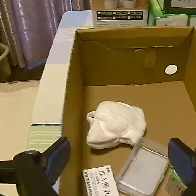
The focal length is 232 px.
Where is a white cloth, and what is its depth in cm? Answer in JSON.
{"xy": [117, 124], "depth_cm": 34.3}
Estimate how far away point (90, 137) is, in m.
0.327
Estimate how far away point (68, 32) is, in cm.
61.9
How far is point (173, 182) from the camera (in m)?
0.280
